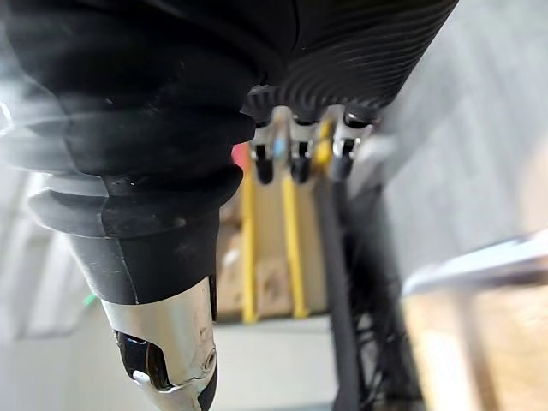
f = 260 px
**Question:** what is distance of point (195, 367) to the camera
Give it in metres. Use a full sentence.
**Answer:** The z-distance from the camera to point (195, 367) is 0.085 metres.

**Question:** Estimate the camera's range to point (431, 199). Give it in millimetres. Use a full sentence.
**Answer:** In this image, the depth of point (431, 199) is roughly 1087 millimetres.

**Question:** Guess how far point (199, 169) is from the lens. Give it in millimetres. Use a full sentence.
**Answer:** The depth of point (199, 169) is 63 millimetres.

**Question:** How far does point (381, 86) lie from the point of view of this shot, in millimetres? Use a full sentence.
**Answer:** The distance from the camera to point (381, 86) is 91 millimetres.

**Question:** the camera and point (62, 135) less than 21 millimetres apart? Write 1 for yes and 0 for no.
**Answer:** 0

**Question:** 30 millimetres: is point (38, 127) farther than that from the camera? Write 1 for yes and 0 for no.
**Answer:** 1

